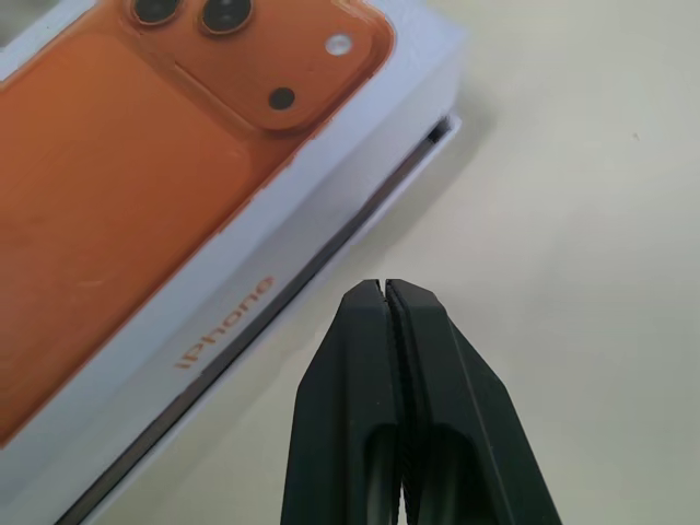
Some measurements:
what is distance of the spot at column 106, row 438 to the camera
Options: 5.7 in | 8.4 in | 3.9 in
3.9 in

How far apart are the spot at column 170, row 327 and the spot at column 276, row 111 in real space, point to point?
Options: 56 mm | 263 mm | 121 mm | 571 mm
56 mm

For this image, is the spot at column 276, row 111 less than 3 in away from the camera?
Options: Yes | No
No

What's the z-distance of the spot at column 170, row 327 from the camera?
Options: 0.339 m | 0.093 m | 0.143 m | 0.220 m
0.093 m

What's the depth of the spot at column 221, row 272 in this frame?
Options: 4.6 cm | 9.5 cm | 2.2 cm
9.5 cm

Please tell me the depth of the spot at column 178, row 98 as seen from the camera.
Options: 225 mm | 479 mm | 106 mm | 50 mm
106 mm

